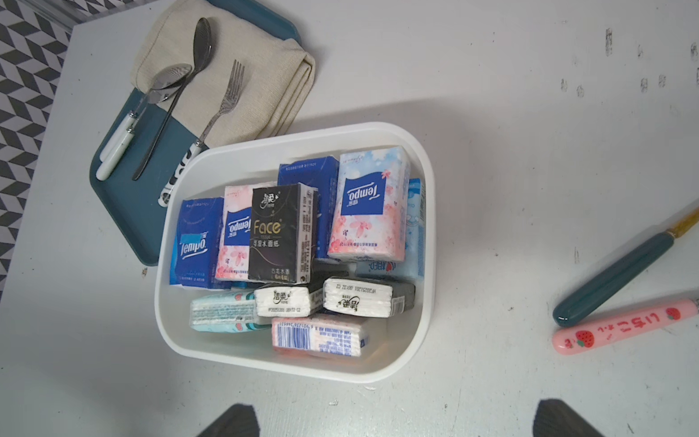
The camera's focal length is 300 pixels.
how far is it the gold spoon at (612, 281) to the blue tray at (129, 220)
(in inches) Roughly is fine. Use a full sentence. The Euclidean distance from the gold spoon at (612, 281) to the blue tray at (129, 220) measures 20 in.
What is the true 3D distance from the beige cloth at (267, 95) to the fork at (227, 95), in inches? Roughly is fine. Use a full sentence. In the real scene, the beige cloth at (267, 95) and the fork at (227, 95) are separated by 2 in, point to point.
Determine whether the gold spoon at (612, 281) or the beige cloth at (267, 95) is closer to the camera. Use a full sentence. Of the beige cloth at (267, 95) and the gold spoon at (612, 281), the one nearer the lens is the gold spoon.
